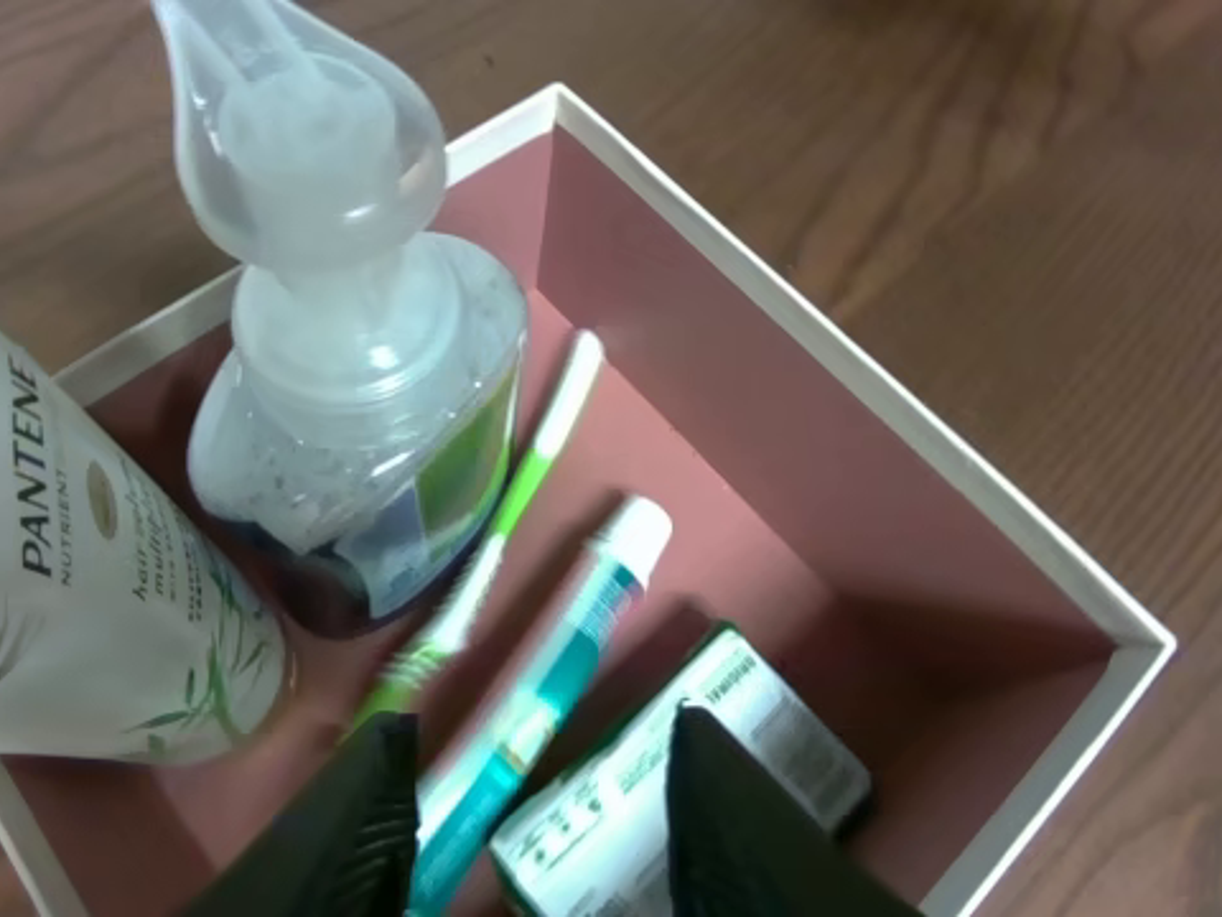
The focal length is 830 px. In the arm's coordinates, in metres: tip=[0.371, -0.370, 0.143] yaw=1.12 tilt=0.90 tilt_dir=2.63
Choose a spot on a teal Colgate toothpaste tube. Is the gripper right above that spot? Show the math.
Teal Colgate toothpaste tube: pixel (462, 801)
Where the gripper would land: (480, 806)
Gap right in the image ≈ -0.005 m
Gap up in the image ≈ 0.001 m
Image right, in the arm's axes = (cos(yaw), sin(yaw)) = (cos(1.12), sin(1.12)) = (0.436, 0.900)
Image up, in the arm's axes = (-sin(yaw), cos(yaw)) = (-0.900, 0.436)
Move = gap right × image right + gap up × image up = -0.005 × (0.436, 0.900) + 0.001 × (-0.900, 0.436) = (-0.003, -0.004) m
Target = tip + move = (0.371, -0.370) + (-0.003, -0.004) = (0.368, -0.374) m
Length of the move = √((-0.003)² + (-0.004)²) = 0.005 m
Lined up (within 0.02 m)? 0.005 < 0.02, so yes
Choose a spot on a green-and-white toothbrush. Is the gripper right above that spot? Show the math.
Green-and-white toothbrush: pixel (441, 640)
Where the gripper would land: (480, 806)
Gap right in the image ≈ -0.012 m
Gap up in the image ≈ 0.044 m
Image right, in the arm's axes = (cos(yaw), sin(yaw)) = (cos(1.12), sin(1.12)) = (0.436, 0.900)
Image up, in the arm's axes = (-sin(yaw), cos(yaw)) = (-0.900, 0.436)
Move = gap right × image right + gap up × image up = -0.012 × (0.436, 0.900) + 0.044 × (-0.900, 0.436) = (-0.045, 0.008) m
Target = tip + move = (0.371, -0.370) + (-0.045, 0.008) = (0.326, -0.362) m
Length of the move = √((-0.045)² + 0.008²) = 0.046 m
Lined up (within 0.02 m)? 0.046 ≥ 0.02, so no
